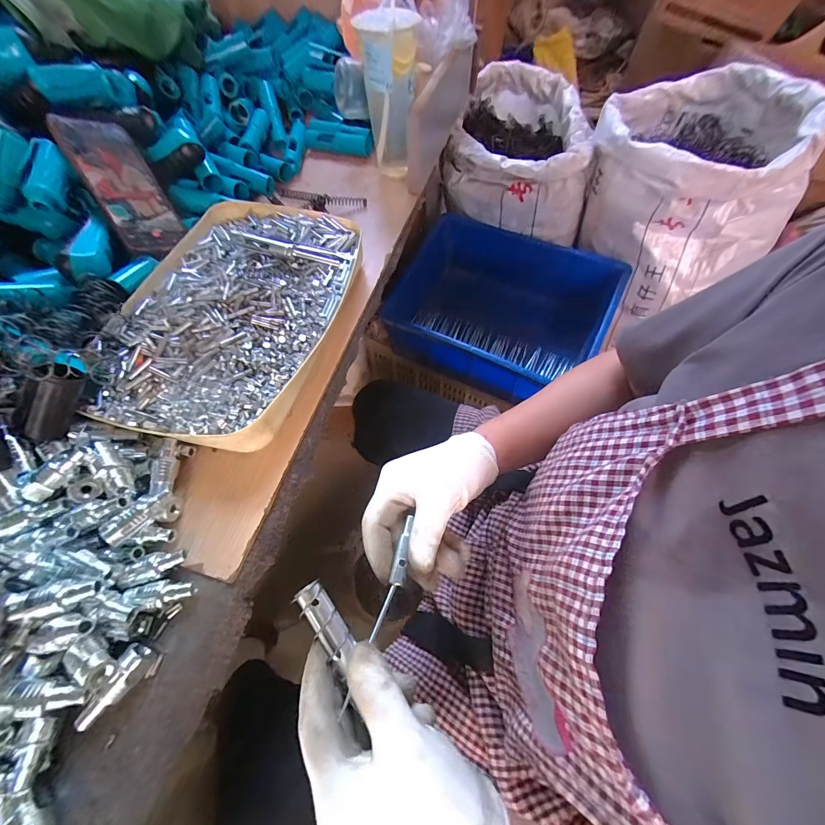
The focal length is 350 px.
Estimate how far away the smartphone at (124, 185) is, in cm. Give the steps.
Edges: (73, 117), (165, 256)
Real size across the view: about 19.9 cm
Size in pixels = sqrt((165 - 73)^2 + (256 - 117)^2) = 167 px
Distance from the camera = focal length * real size / size in pixels = 350 * 19.9 / 167 = 41.7 cm
